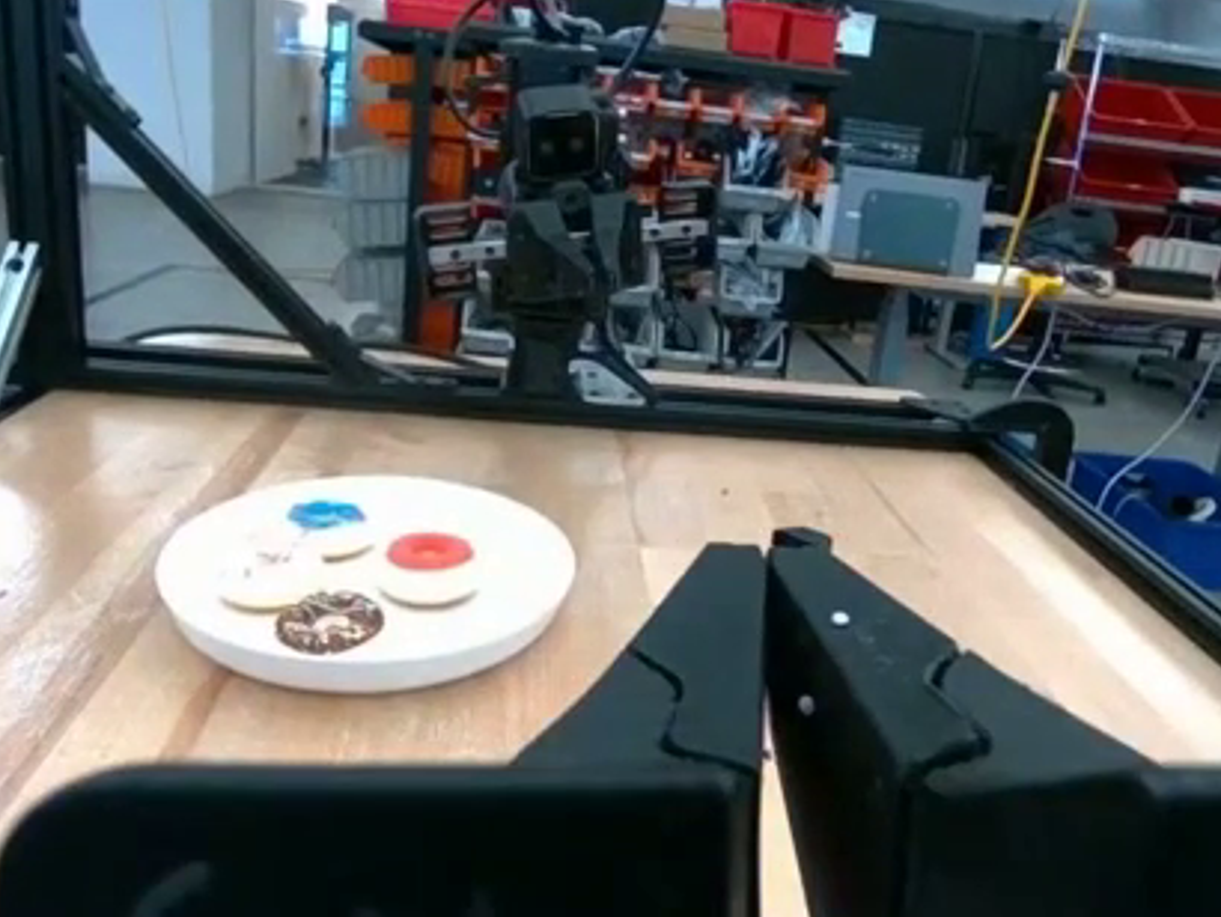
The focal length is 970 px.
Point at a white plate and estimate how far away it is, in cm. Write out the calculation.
Pixel: (439, 644)
Opposite edges: (159, 585), (570, 585)
Size in the image = 570 - 159 = 411 px
True size ≈ 18.5 cm
Depth = focal length * true size / size in the image = 970 * 18.5 / 411 = 43.7 cm
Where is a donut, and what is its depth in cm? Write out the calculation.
Pixel: (326, 623)
Opposite edges: (275, 623), (382, 623)
Size in the image = 382 - 275 = 107 px
True size ≈ 4.4 cm
Depth = focal length * true size / size in the image = 970 * 4.4 / 107 = 39.9 cm
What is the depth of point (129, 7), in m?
4.289
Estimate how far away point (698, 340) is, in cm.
234.9
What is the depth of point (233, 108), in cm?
440.4
